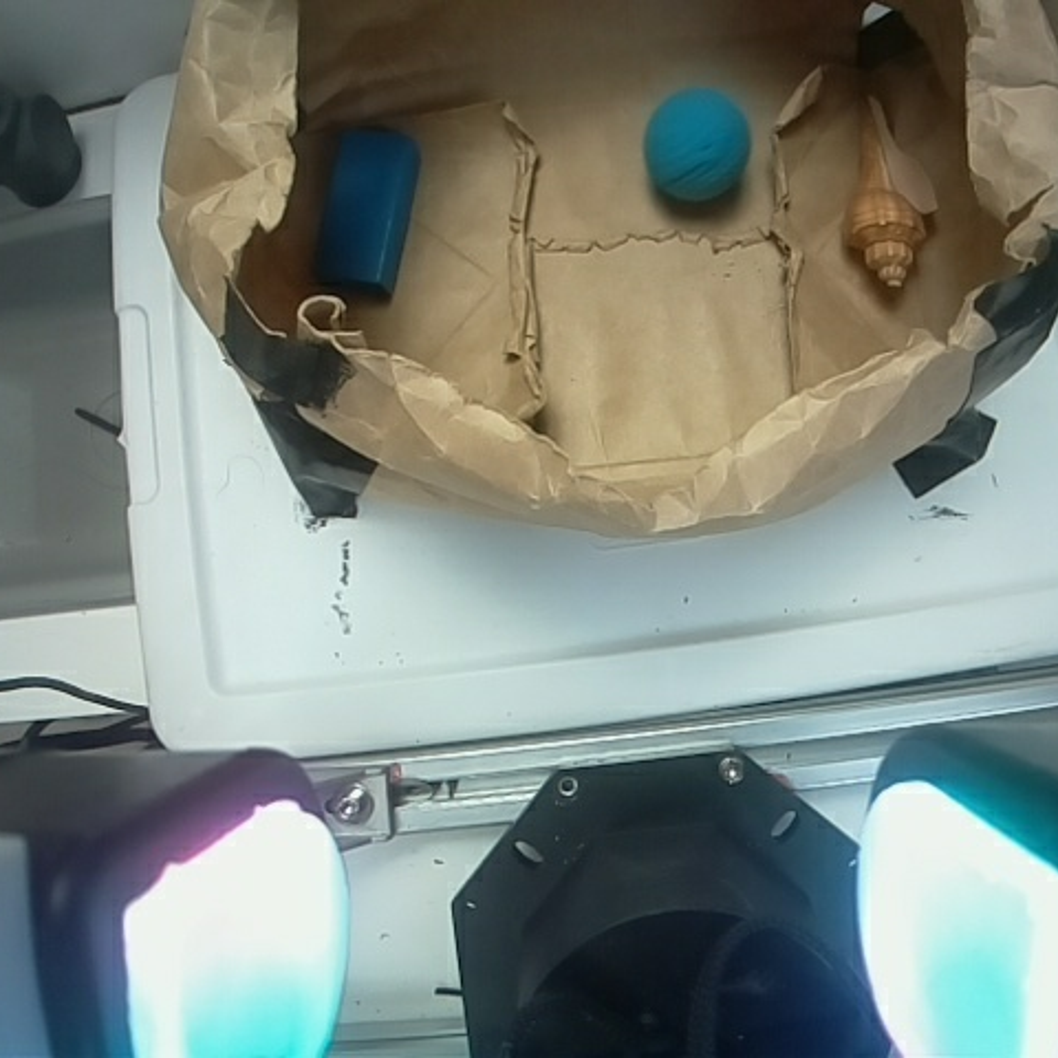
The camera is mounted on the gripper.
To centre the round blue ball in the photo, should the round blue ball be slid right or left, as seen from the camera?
left

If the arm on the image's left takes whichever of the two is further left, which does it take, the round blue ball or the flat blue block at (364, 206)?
the flat blue block

